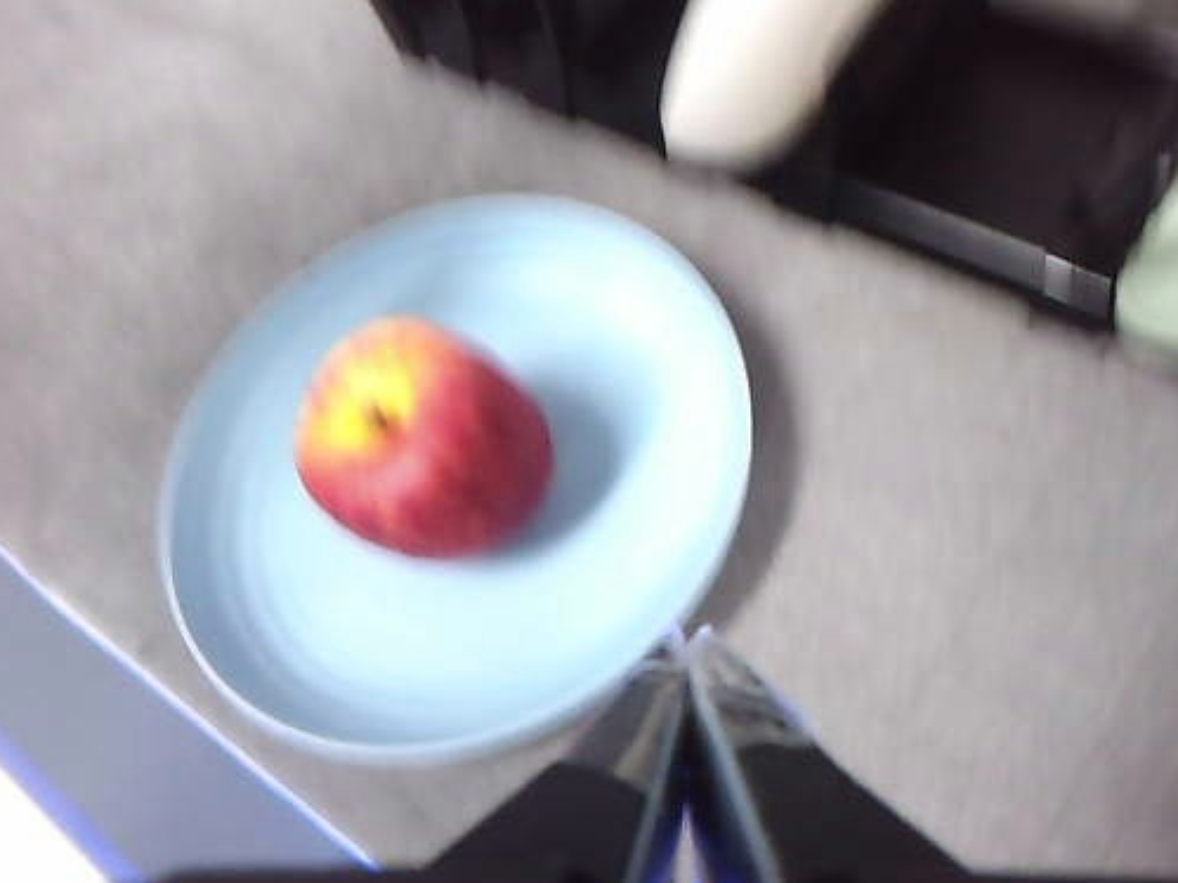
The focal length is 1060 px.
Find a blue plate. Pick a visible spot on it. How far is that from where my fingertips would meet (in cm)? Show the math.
Where the fingertips would meet: at (688, 664), depth ~ 13.4 cm
Blue plate: at (626, 369), depth ~ 37.3 cm
Forward = object depth - fingertip depth = 37.3 - 13.4 = 23.9 cm
Right of the fingertips ~ -2.2 cm
Down from the fingertips ~ -5.8 cm
Distance = sqrt(forward**2 + right**2 + down**2) = sqrt(23.9**2 + (-2.2)**2 + (-5.8)**2) = 24.7 cm
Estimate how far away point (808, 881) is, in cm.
7.4
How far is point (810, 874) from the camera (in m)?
0.08
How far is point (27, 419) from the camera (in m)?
0.42
